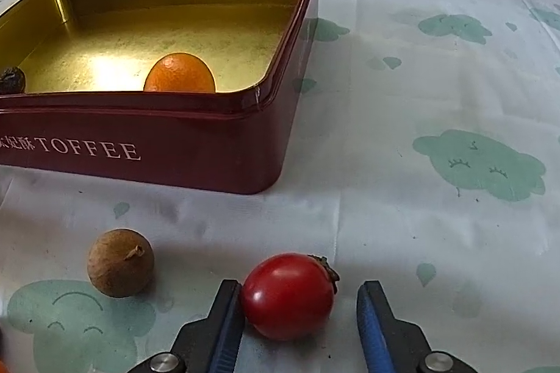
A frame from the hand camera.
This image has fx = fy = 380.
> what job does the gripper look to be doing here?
It looks to be picking up small produce, probably to put in the tin.
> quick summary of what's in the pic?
A gripper reaches around a small red tomato on a cloud-print cloth, with a round brown fruit and an open dark red tin nearby.
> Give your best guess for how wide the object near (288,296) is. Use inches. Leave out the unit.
1
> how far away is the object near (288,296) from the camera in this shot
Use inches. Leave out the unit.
4
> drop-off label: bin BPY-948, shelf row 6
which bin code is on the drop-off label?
The bin code is BPY-948.
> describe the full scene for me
A dark red tin with a gold interior sits on a pale cloth printed with green clouds and drops, and a small orange fruit and a dark wrinkled item are inside it. In front of the tin are a round brown fruit and a red cherry tomato. The tomato is between the two black and blue gripper fingers, and a bit of something orange shows at the lower left edge.
